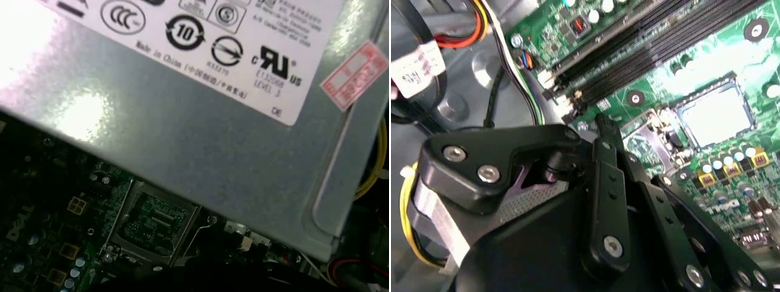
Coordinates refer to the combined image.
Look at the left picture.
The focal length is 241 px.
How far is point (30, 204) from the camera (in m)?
0.168
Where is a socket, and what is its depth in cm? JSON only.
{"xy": [149, 222], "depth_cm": 17.6}
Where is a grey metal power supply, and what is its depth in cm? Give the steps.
Pixel: (183, 134)
Edges: (45, 131), (376, 131)
Apparent size = 376 - 45 = 331 px
Actual size ~ 6.0 cm
Depth = focal length * actual size / apparent size = 241 * 6.0 / 331 = 4.4 cm
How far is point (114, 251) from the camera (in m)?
0.170
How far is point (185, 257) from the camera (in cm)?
17.7
